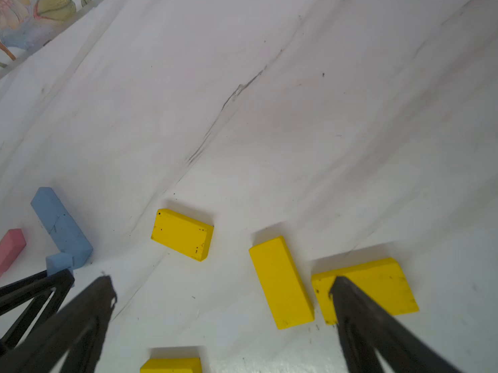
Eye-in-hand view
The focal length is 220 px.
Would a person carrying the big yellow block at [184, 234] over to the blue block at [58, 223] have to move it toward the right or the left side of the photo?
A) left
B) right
A

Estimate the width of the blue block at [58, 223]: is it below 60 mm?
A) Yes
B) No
A

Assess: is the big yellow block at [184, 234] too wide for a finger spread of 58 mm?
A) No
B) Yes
A

